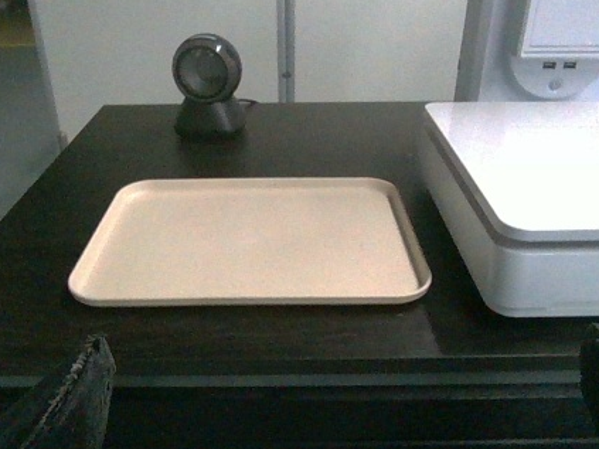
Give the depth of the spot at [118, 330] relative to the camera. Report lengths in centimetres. 43.0 centimetres.
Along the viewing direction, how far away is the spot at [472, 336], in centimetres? 42.0 centimetres.
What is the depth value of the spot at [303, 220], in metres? 0.574 metres.
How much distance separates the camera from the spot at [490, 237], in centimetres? 41.1 centimetres.
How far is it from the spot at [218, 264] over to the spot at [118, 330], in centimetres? 11.1 centimetres.
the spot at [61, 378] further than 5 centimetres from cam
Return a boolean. True
